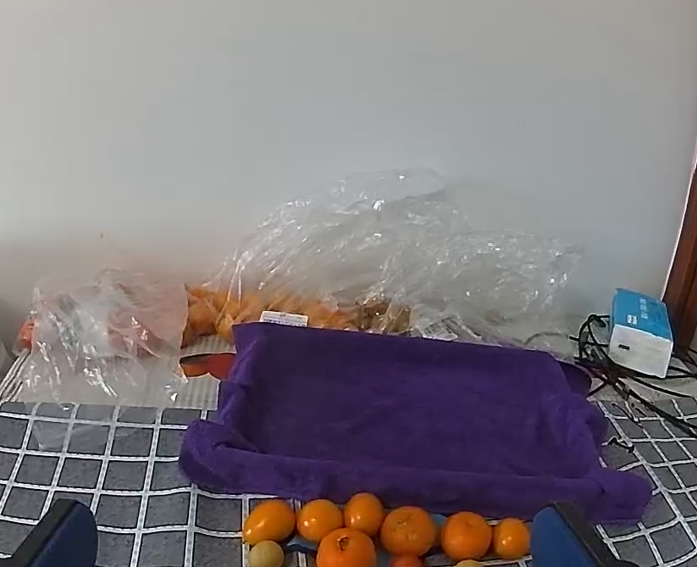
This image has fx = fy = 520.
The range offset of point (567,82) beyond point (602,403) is 9.2 cm.
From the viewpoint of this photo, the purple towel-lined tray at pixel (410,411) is 49.8 cm away.
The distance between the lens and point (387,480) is 38.0 cm.
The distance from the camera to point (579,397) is 47.8 cm.
